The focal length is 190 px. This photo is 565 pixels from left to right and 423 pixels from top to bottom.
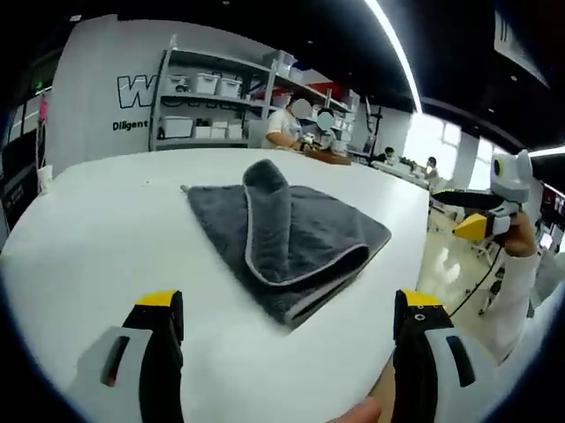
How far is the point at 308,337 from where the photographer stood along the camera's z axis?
14.4cm

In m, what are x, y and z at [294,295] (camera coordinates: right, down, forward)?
(0.009, 0.085, 0.173)

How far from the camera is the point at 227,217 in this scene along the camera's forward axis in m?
0.304

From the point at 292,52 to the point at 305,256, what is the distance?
4.129 meters

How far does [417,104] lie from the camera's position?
10.649 feet

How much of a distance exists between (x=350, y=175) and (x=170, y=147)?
230.5 cm

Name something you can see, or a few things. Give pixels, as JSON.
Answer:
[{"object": "back wall", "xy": [105, 88]}]

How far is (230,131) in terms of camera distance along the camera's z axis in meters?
2.472

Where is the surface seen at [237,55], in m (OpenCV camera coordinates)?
(-0.780, -2.553, 2.186)

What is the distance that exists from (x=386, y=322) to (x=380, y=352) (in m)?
0.044

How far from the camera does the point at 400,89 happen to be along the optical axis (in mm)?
3270

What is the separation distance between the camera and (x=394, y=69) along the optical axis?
8.072 feet

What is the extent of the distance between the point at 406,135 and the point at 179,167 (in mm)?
5899

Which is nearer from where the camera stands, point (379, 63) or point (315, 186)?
point (315, 186)

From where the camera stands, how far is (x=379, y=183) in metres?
0.974

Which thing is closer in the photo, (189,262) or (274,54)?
(189,262)

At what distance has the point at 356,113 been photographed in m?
4.629

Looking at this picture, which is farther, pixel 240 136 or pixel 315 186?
pixel 240 136
